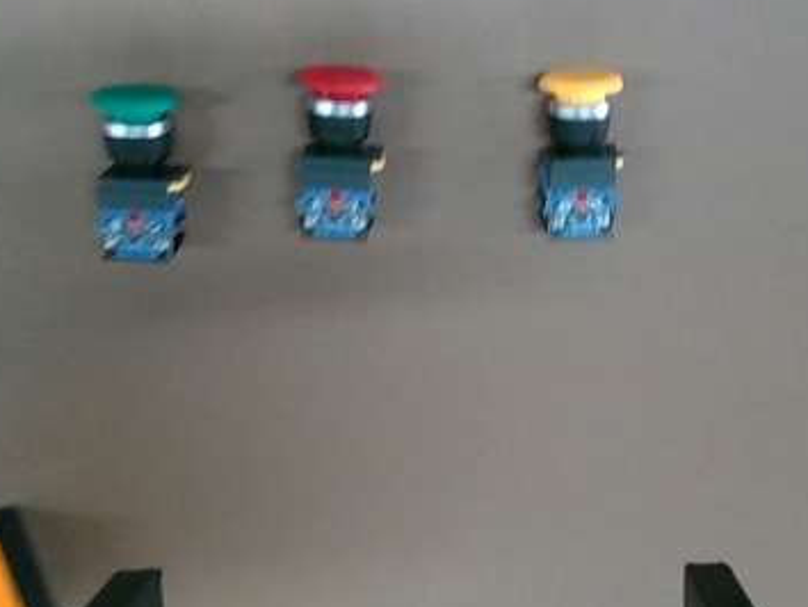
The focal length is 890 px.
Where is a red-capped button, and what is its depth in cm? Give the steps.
Location: (332, 83)
Opposite edges: (302, 83), (382, 83)
Span in the image = 382 - 302 = 80 px
Real span ~ 3.6 cm
Distance from the camera = focal length * real span / span in the image = 890 * 3.6 / 80 = 40.0 cm
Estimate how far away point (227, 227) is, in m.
0.438
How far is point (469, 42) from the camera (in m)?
0.420
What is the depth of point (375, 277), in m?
0.453
